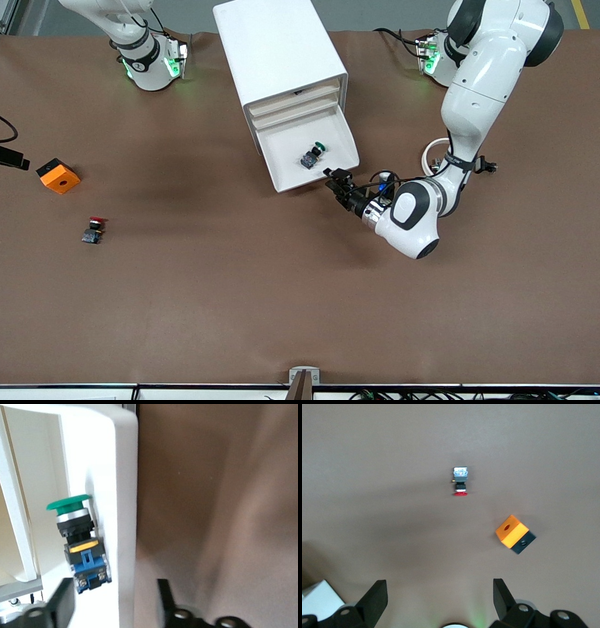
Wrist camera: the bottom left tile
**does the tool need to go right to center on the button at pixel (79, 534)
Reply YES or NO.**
NO

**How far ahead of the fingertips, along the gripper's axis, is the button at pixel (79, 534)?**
5.3 cm

